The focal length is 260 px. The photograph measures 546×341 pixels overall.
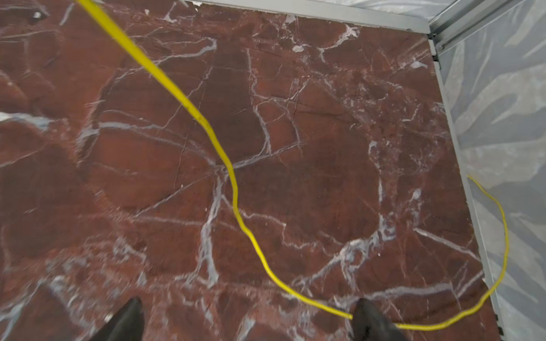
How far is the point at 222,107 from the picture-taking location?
0.221m

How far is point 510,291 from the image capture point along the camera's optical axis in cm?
34.4

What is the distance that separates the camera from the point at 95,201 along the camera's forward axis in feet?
0.571

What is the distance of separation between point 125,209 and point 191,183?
50 mm

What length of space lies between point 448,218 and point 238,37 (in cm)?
26.7

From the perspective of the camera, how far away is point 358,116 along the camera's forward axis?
273 millimetres

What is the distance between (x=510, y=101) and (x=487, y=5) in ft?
0.347

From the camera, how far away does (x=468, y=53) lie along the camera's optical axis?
36.7cm

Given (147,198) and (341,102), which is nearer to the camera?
(147,198)

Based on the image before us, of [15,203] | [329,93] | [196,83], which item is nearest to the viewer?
[15,203]

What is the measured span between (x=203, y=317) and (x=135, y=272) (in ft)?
0.185

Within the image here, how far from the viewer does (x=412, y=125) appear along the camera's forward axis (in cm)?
29.6

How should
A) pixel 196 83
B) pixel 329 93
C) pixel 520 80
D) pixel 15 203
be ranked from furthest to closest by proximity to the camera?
pixel 520 80 → pixel 329 93 → pixel 196 83 → pixel 15 203

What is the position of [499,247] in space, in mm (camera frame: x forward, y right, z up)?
(352, 268, -85)

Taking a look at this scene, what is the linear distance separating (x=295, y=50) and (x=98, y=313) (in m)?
0.258

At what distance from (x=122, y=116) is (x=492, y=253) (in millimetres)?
438

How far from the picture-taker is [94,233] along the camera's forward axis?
171 millimetres

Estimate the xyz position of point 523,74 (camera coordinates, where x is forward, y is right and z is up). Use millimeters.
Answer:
(320, 273, 100)

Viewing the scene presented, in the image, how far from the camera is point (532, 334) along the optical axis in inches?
12.93

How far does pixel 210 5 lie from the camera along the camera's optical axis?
0.234 metres

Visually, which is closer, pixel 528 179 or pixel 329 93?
pixel 329 93

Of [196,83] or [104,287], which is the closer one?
[104,287]

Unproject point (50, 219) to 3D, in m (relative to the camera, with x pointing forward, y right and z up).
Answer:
(0.163, -0.149, -0.030)
